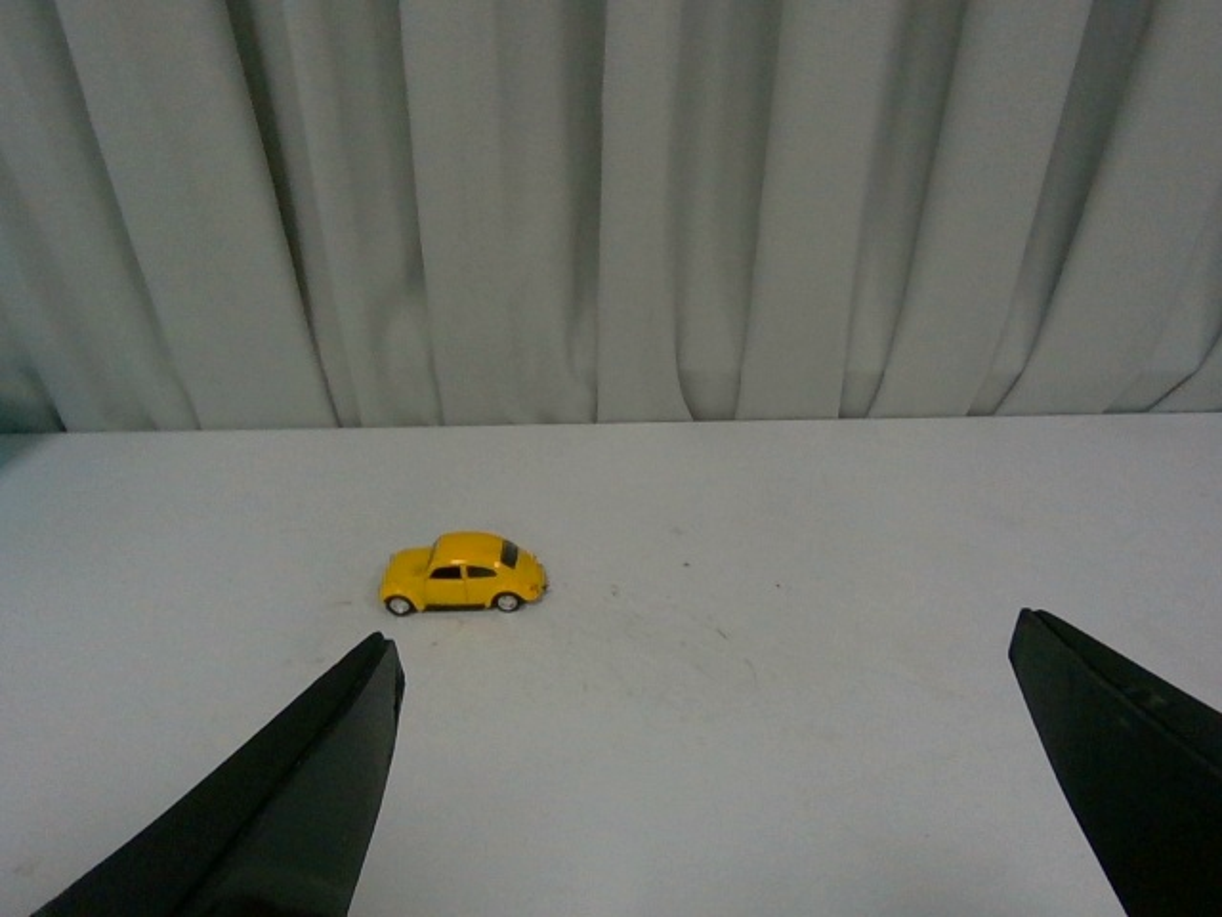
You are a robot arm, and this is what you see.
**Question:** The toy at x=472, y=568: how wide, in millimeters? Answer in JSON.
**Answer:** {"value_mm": 47}

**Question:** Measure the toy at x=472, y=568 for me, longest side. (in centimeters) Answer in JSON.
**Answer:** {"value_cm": 9.9}

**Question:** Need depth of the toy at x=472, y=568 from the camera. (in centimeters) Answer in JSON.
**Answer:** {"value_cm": 45.8}

